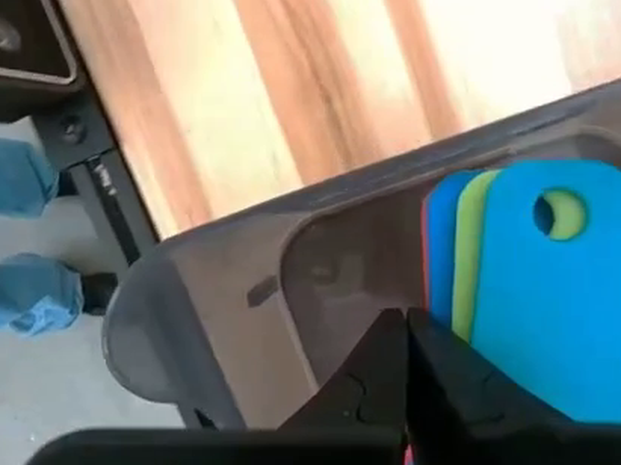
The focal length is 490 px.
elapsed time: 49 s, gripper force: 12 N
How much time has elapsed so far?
49 s
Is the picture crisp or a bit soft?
A bit soft and blurry
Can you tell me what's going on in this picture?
A dark gripper reaches over a grey plastic bin holding colourful flat sheets, next to a striped wooden surface.
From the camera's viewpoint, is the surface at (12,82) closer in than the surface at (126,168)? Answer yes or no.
Yes.
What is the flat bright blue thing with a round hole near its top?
Looks like a flexible cutting board
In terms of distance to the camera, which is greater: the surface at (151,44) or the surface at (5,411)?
Between the surface at (151,44) and the surface at (5,411), the greater distance from the camera belongs to the surface at (5,411).
